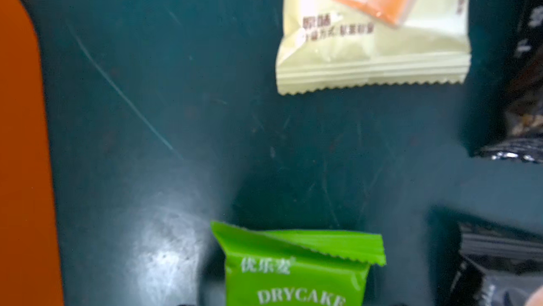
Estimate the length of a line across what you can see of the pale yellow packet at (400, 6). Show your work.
Actual size ~ 4.8 cm
Edge pixels: (283, 6), (467, 6)
Size in the image = 467 - 283 = 184 px
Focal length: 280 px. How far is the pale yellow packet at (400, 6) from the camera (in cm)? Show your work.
Distance from the camera = focal length * actual size / size in the image = 280 * 4.8 / 184 = 7.3 cm
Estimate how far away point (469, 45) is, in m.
0.079
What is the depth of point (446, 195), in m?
0.097
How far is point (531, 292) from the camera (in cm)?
8.9
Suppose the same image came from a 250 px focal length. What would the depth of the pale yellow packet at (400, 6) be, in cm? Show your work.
Distance from the camera = focal length * actual size / size in the image = 250 * 4.8 / 184 = 6.5 cm
